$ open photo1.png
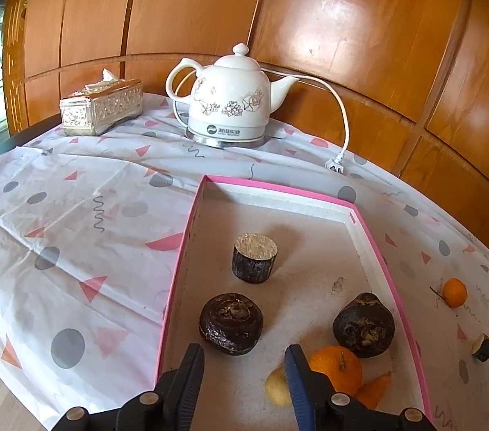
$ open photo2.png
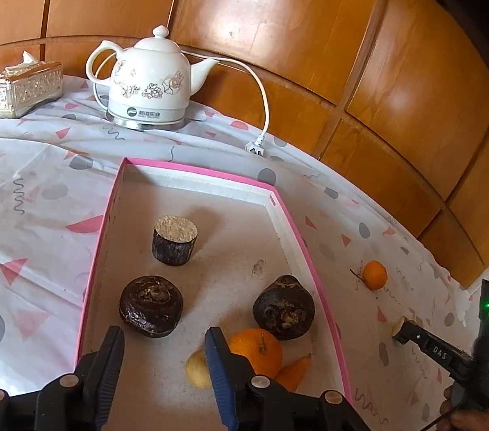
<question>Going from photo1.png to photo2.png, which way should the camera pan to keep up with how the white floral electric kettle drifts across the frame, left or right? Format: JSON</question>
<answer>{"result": "left"}</answer>
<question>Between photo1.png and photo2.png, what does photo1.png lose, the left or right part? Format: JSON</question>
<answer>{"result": "right"}</answer>
